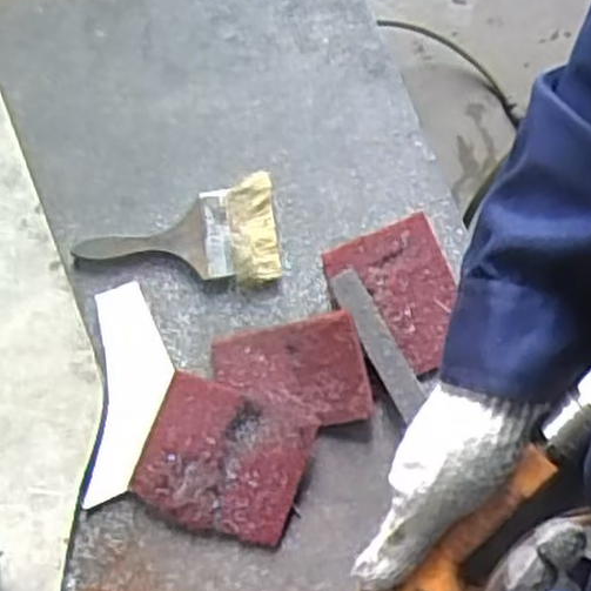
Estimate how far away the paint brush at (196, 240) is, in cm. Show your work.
Edges: (73, 260), (272, 182)
Real size across the view ≈ 22.0 cm
Apparent size = √((272 − 73)² + (260 − 182)²) = 214 px
Focal length ≈ 860 px
Distance from the camera = focal length × real size / apparent size = 860 × 22.0 / 214 = 88.4 cm
